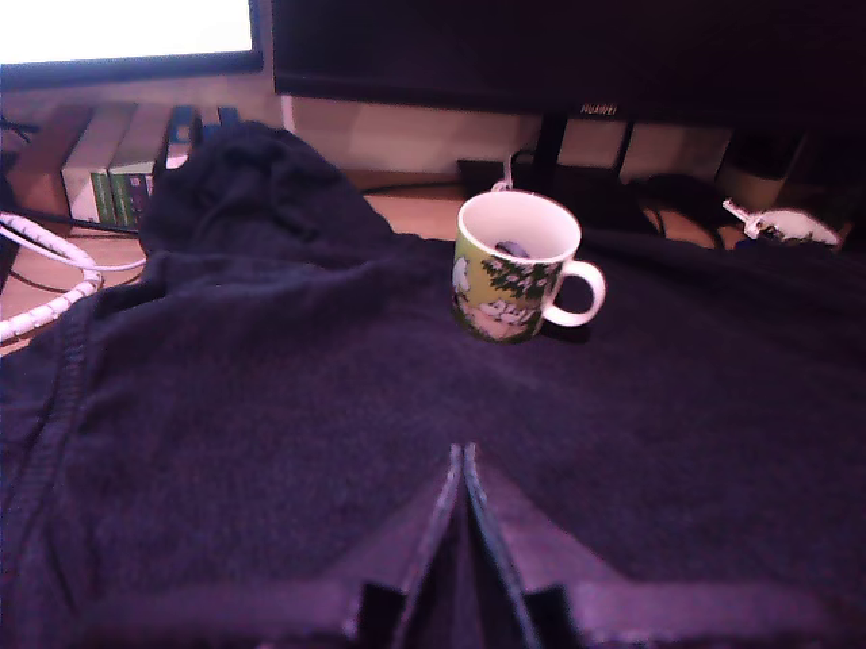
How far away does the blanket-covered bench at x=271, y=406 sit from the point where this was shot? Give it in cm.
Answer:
About 34.9 cm.
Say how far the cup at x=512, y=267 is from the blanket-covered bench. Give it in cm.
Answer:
About 16.8 cm.
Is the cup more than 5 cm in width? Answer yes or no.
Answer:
Yes.
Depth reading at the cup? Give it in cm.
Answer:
About 38.3 cm.
